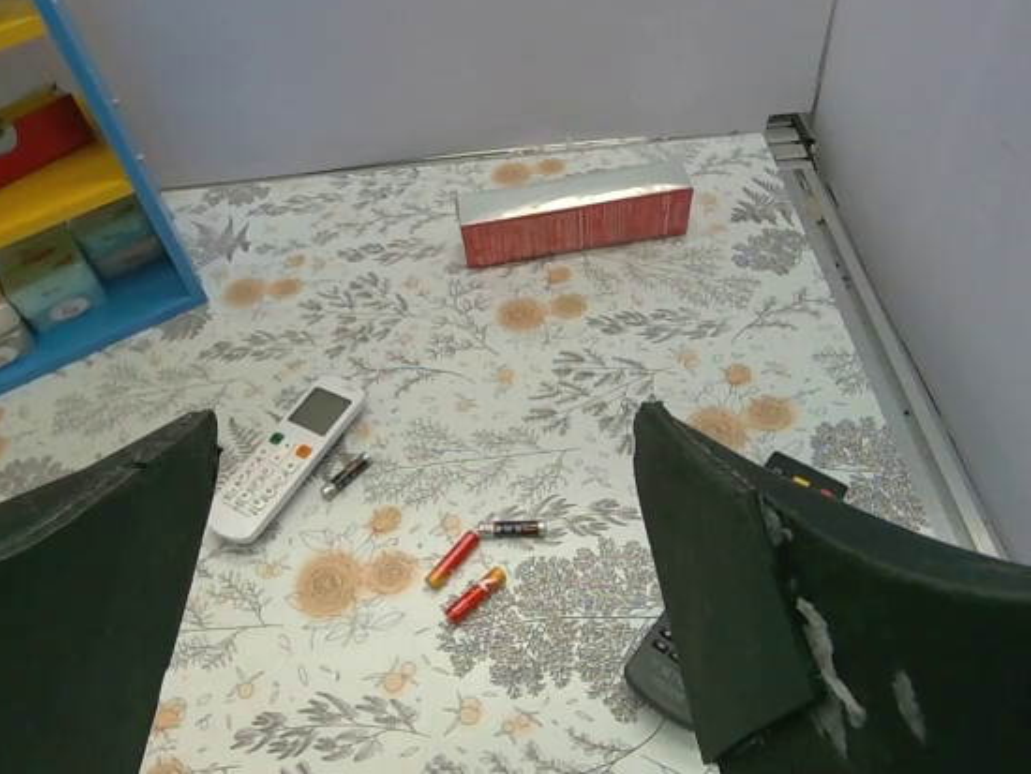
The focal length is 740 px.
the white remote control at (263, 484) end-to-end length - 0.141 meters
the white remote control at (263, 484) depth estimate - 0.509 meters
